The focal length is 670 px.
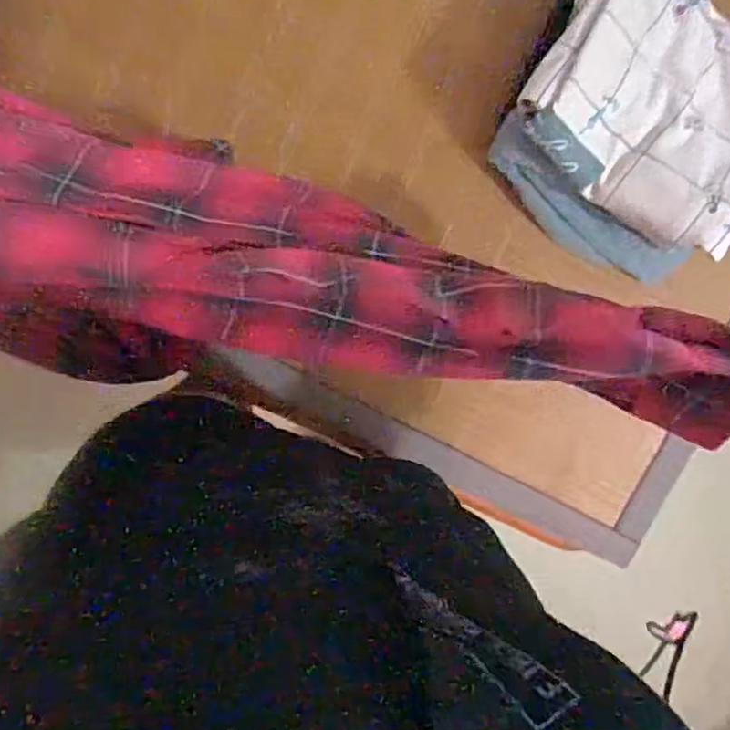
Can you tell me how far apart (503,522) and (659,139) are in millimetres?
456

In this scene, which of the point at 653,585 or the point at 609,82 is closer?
the point at 609,82

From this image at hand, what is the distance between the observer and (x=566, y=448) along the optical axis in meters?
0.78

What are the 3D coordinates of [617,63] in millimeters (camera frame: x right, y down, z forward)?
(221, -263, 589)

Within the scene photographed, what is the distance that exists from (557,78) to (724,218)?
7.70 inches

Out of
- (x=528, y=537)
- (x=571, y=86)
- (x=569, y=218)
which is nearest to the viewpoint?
(x=571, y=86)

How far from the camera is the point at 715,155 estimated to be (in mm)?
606

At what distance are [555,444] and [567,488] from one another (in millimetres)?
54

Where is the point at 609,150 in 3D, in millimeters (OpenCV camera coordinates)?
(223, -196, 612)

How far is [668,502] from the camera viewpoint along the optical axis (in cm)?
72.8

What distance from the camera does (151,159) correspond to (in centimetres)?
42.5

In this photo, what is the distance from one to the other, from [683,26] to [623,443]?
1.367ft

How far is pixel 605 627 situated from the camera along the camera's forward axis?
76.3 centimetres

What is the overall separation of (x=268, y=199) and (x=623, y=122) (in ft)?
1.15

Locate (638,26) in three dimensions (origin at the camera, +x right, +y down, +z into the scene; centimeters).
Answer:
(24.1, -29.7, 59.3)

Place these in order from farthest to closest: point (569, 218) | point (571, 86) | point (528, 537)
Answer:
point (528, 537)
point (569, 218)
point (571, 86)

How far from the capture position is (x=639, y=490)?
2.421 feet

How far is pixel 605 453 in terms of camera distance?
2.487 feet

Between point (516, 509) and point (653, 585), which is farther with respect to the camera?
point (516, 509)

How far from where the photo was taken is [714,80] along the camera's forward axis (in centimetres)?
61.8

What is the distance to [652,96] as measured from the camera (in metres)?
0.61

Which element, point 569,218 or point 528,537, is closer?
point 569,218

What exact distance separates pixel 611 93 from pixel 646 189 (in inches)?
3.57
